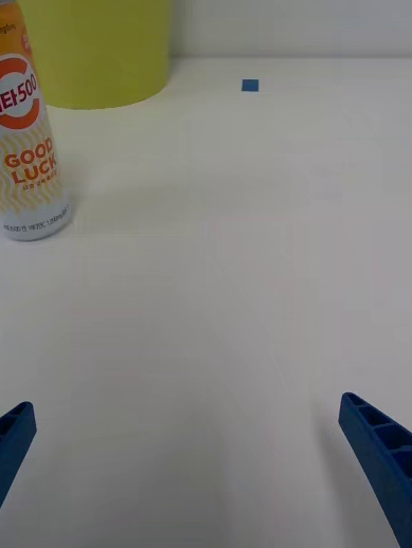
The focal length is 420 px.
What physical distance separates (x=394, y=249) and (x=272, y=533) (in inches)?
7.38

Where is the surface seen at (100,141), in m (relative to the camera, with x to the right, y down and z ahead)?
(-0.097, -0.121, 0.380)

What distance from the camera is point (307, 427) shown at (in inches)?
6.94

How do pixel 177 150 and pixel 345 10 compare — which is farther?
pixel 345 10

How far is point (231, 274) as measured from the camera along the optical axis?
248 millimetres

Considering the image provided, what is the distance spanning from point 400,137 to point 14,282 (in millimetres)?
347

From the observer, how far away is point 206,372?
7.73 inches

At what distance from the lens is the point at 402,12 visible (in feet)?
1.731

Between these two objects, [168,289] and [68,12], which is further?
[68,12]

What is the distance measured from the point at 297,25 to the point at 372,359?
488mm

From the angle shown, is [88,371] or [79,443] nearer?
[79,443]

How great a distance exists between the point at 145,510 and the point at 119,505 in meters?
0.010

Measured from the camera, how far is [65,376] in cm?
19.3

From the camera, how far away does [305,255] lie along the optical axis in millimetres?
261

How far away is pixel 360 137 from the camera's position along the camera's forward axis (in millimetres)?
386

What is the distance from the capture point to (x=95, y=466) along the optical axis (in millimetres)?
162

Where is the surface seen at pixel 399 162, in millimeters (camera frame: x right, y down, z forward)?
(158, -91, 350)
